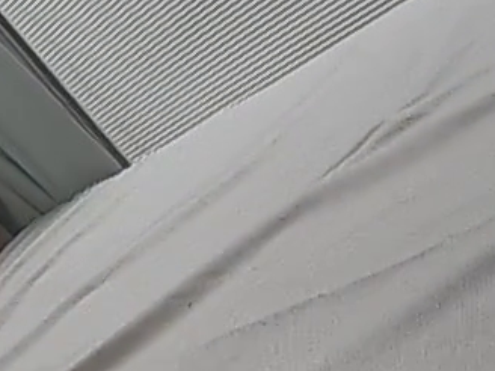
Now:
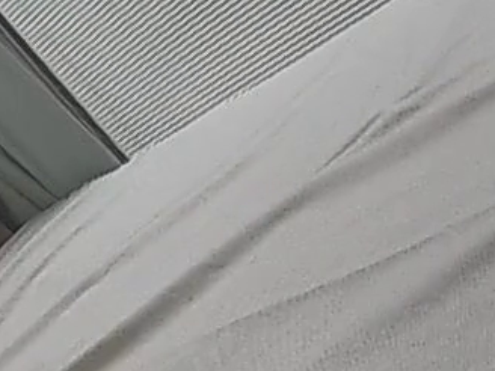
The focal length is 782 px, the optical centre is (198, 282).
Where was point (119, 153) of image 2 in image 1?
[121, 158]
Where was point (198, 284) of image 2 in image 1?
[198, 291]
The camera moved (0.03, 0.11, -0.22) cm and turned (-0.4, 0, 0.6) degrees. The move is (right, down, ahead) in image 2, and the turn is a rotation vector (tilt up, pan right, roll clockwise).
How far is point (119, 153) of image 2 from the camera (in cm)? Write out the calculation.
In image 1: (121, 158)
Lens distortion: small
Without the rotation = (121, 158) rotated by (0.4, 0, -0.6) degrees = (120, 153)
Shift in x = 120 - 119 = 1 px, too small to triangulate
Depth by eye ≈ 145.7 cm
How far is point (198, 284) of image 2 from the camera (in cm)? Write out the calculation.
In image 1: (198, 291)
Lens distortion: small
Without the rotation = (198, 291) rotated by (0.4, 0, -0.6) degrees = (198, 286)
Shift in y = 286 - 284 = 2 px, too small to triangulate
Depth by eye ≈ 67.1 cm
